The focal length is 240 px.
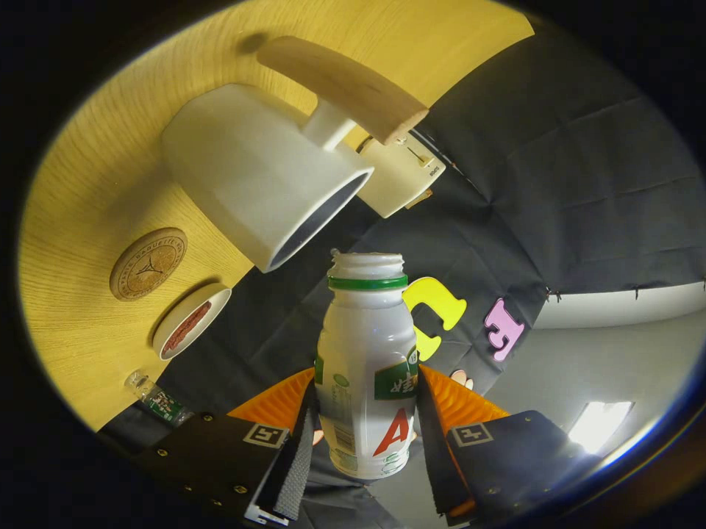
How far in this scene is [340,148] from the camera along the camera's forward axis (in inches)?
3.96

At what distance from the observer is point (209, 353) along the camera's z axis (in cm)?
66.9

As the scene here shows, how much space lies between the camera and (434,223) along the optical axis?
1.110m

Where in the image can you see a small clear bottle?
(153, 397)

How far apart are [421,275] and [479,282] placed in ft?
1.313

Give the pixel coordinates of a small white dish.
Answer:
[191,321]

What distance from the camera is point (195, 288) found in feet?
1.123

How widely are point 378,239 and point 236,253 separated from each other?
0.668 metres

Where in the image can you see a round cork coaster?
(148, 263)

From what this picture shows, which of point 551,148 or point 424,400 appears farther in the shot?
point 551,148

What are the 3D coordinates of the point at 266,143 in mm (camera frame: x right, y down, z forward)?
(-39, -61, 89)

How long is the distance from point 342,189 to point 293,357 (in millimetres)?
777

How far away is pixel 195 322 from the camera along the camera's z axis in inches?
14.06

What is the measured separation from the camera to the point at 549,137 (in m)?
0.623

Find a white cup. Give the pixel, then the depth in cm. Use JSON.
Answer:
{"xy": [259, 173], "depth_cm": 8.9}

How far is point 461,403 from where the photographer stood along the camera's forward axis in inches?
3.28

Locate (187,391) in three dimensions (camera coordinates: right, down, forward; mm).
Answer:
(-627, 516, 602)

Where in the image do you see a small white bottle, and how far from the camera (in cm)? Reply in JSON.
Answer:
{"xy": [366, 367], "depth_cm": 9.7}

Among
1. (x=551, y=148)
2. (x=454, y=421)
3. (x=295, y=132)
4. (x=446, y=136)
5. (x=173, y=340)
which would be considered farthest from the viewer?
(x=446, y=136)

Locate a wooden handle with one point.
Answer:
(345, 84)

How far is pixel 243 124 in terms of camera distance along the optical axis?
0.088 metres

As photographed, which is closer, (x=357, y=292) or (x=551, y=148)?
(x=357, y=292)

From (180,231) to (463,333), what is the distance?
1.224 m
